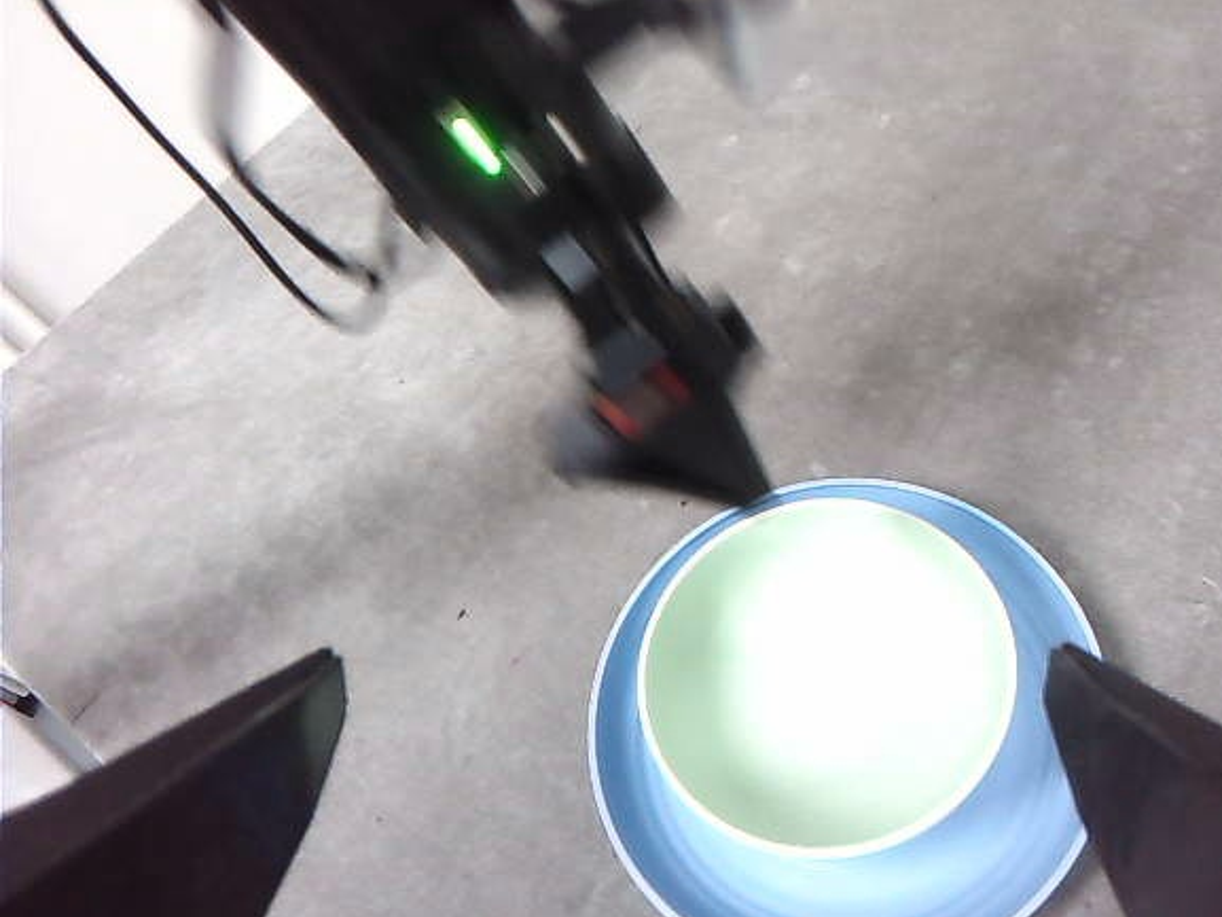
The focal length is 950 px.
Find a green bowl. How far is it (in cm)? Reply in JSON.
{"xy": [831, 651], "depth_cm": 39.7}
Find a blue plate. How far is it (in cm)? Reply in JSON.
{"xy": [943, 894], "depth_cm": 34.0}
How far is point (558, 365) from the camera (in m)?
0.559
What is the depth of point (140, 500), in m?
0.585
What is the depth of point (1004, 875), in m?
0.338
